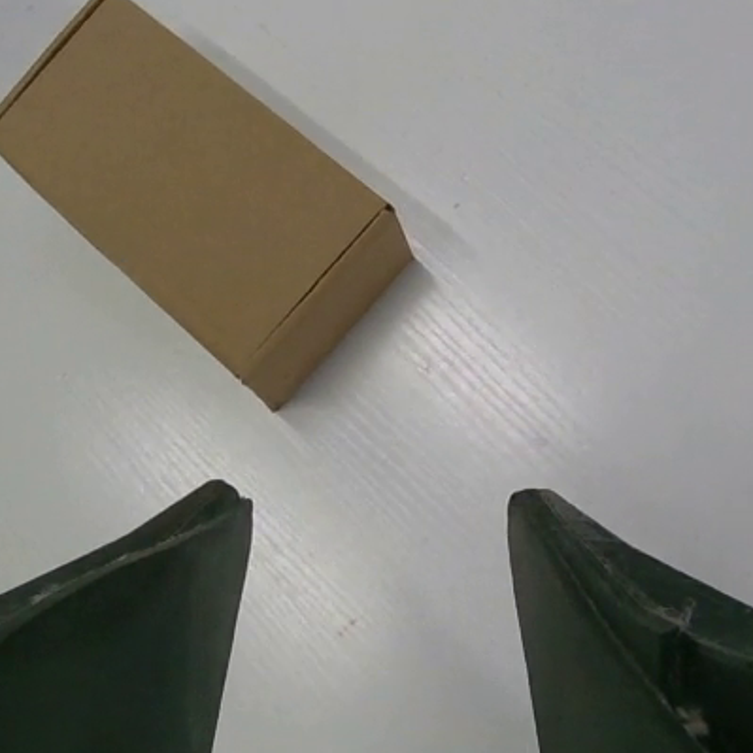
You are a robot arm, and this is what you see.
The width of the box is eighty-nine millimetres.
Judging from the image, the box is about one hundred eighty-seven millimetres long.
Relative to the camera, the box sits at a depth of three hundred one millimetres.
